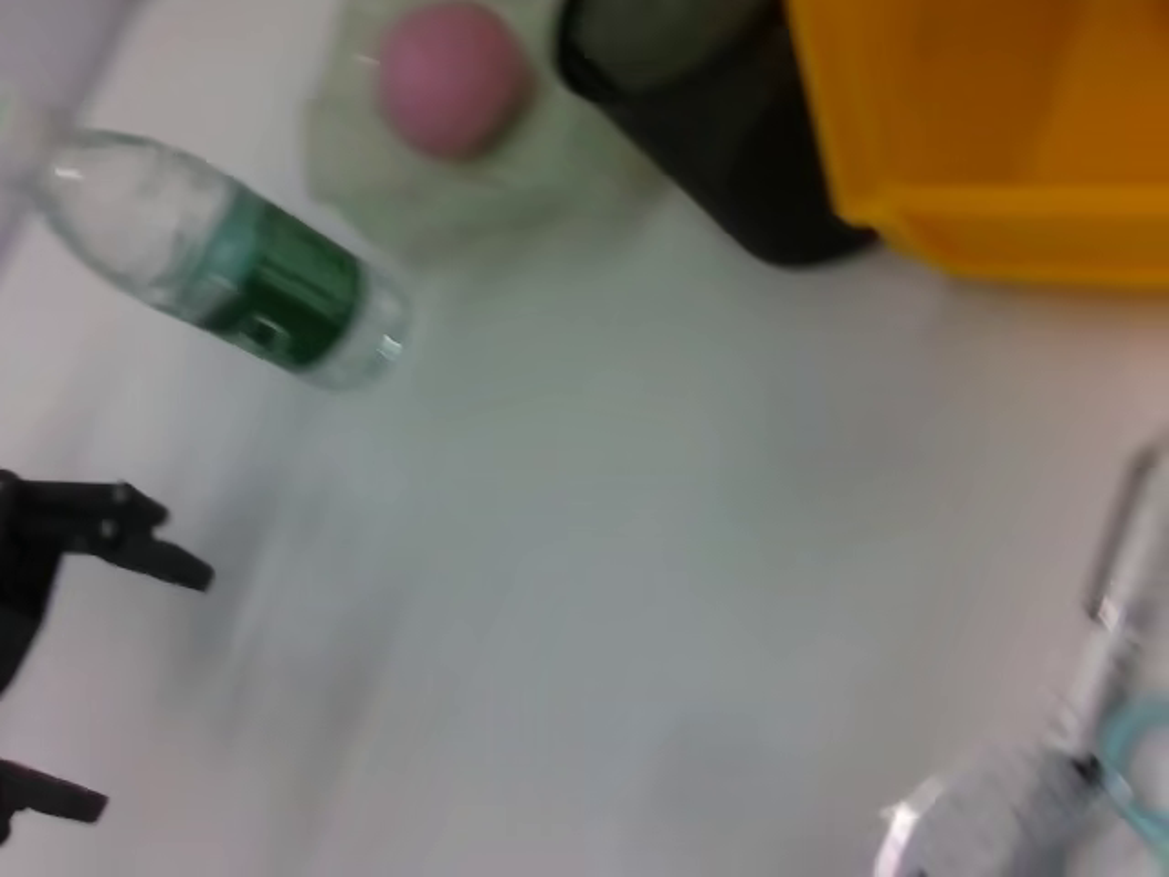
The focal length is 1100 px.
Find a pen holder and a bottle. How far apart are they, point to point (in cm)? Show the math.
Pen holder: pixel (713, 126), depth ≈ 30.3 cm
Bottle: pixel (238, 267), depth ≈ 41.6 cm
Difference in the image plane ≈ 16.7 cm
Depth difference = 41.6 − 30.3 = 11.3 cm
Total distance = √(difference in the image plane² + depth difference²) = √(16.7² + 11.3²) = 20.2 cm
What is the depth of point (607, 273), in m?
0.426
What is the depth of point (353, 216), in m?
0.462
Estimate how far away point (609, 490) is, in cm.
38.5
